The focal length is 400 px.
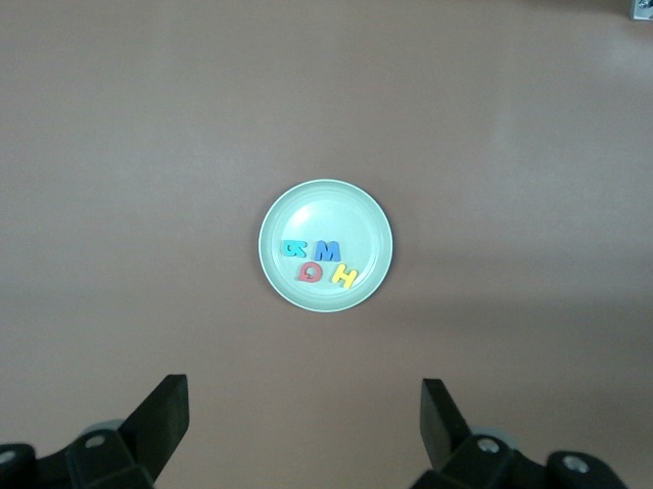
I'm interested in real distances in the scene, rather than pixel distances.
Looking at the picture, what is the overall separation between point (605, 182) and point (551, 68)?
19.4 cm

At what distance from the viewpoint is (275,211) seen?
0.595m

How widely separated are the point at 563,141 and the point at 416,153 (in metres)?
0.228

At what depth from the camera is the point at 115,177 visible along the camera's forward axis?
61.1 centimetres

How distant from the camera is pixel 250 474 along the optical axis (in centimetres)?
65.1

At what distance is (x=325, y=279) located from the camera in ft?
2.022

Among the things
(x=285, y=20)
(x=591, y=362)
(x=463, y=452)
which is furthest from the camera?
(x=591, y=362)

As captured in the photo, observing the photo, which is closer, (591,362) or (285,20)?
(285,20)

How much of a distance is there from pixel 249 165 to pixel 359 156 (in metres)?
0.168

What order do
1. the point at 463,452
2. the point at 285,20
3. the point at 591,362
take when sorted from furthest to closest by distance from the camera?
the point at 591,362, the point at 285,20, the point at 463,452

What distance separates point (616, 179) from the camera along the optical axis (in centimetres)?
60.7

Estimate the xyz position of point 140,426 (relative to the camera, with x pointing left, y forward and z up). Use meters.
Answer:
(0.055, 0.117, -0.054)

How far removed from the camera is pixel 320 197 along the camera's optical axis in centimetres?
60.3

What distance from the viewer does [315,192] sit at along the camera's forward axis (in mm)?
599

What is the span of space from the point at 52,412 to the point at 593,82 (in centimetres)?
100.1

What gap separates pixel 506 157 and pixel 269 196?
370 mm

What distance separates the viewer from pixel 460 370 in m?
0.633

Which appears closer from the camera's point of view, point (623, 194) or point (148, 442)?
point (148, 442)

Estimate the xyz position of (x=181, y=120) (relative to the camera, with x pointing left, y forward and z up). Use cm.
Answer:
(22.0, 60.3, 18.8)

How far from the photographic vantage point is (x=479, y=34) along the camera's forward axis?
0.591m

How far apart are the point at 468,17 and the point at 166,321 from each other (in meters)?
0.659

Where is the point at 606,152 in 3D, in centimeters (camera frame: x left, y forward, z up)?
(-43.3, 60.4, 14.2)
